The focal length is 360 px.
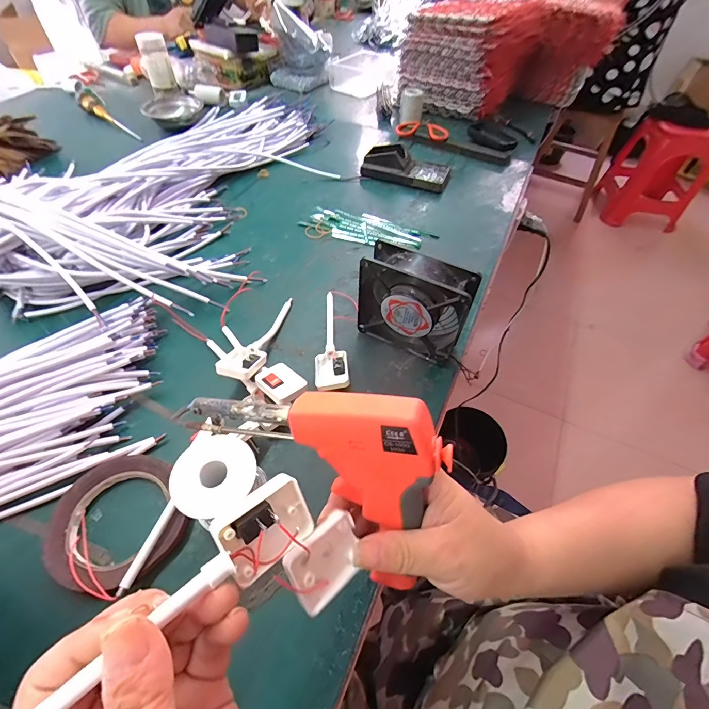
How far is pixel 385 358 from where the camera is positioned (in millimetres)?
449

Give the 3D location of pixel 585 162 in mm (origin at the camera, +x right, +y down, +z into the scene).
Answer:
(1328, -1100, 2083)

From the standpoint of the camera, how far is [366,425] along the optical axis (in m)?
0.204

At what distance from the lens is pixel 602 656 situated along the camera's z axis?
238mm

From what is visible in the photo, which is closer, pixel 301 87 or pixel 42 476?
pixel 42 476

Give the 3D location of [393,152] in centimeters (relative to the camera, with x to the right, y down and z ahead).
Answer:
(7.3, -37.4, 67.3)

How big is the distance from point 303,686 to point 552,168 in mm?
2815

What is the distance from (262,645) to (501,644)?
0.203 metres

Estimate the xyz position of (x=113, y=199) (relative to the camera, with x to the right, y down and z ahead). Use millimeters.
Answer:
(-359, -232, 542)

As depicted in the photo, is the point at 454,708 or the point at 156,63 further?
the point at 156,63

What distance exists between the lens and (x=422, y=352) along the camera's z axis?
44.9 centimetres

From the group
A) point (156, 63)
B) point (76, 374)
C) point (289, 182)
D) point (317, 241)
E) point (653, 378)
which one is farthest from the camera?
point (653, 378)

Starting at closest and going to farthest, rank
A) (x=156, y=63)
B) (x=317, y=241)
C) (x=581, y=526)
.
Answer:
(x=581, y=526)
(x=317, y=241)
(x=156, y=63)

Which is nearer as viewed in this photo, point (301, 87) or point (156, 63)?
point (156, 63)

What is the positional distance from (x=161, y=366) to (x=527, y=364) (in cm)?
155.3

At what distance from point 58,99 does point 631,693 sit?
141.0 centimetres

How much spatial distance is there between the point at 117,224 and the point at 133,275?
12.9 centimetres

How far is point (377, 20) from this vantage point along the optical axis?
1.323m

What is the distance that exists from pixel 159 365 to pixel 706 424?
211.0 cm

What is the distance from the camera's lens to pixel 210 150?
0.679 m

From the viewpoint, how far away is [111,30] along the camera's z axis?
4.038 feet

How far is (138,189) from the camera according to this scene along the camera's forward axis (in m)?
0.564

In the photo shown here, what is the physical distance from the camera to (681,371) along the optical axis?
4.791ft
